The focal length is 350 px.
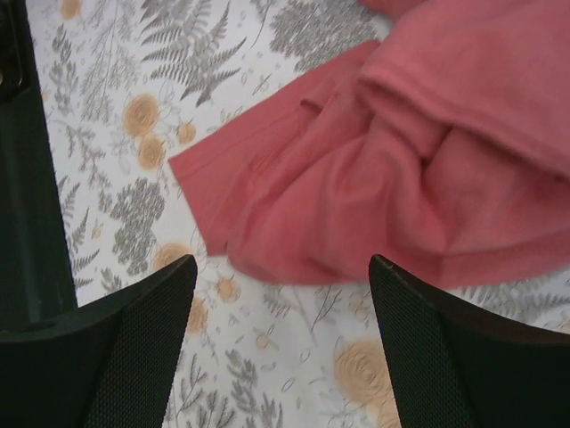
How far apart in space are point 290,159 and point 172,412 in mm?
219

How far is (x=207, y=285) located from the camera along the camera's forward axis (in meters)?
0.279

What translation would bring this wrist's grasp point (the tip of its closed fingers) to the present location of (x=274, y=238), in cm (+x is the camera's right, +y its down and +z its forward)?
(-0.5, -0.6, 6.9)

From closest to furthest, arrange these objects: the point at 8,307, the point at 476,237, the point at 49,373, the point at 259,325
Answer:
1. the point at 49,373
2. the point at 476,237
3. the point at 259,325
4. the point at 8,307

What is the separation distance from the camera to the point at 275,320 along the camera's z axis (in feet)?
0.842

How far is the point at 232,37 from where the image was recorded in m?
0.301

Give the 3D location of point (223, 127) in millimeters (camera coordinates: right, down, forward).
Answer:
(-51, -74, 289)

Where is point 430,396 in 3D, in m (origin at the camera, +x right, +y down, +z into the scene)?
(0.036, 0.045, 0.087)

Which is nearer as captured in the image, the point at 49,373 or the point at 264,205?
the point at 49,373

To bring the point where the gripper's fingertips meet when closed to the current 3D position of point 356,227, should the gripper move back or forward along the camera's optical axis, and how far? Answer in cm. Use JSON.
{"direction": "forward", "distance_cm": 4.8}

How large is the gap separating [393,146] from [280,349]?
0.528 ft

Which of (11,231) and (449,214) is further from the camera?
(11,231)

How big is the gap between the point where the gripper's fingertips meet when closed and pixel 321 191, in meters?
0.072

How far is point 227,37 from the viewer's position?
30.3cm

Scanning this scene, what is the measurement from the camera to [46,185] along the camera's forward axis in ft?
1.162

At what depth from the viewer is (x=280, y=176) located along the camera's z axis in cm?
22.6

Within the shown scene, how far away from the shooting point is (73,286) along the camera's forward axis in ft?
1.067

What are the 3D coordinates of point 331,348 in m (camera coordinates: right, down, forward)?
(0.032, 0.090, 0.241)

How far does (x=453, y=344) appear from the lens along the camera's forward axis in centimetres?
7.5

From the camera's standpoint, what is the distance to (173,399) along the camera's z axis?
0.276 m

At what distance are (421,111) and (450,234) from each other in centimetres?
6.3

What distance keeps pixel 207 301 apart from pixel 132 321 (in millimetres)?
195

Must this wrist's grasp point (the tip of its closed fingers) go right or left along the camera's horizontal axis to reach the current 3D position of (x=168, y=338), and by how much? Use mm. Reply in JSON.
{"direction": "left", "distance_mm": 37}

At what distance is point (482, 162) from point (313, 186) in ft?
0.303

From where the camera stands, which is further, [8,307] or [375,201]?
[8,307]

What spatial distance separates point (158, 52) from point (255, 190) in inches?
7.16

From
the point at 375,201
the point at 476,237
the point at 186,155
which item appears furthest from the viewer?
the point at 186,155
